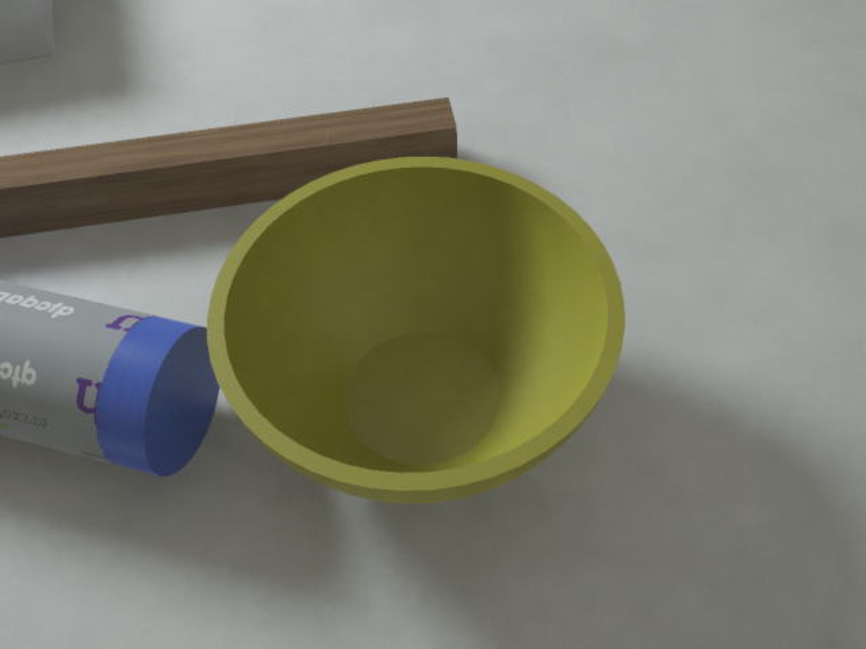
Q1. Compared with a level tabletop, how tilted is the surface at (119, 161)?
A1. 0°

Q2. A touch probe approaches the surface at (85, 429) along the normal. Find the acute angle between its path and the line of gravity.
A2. 64°

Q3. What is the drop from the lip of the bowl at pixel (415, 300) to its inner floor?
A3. 0.051 m

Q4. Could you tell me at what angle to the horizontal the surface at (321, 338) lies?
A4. 51°

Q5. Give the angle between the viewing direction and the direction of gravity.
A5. 36°

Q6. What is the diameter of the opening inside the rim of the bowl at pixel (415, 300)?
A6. 0.108 m

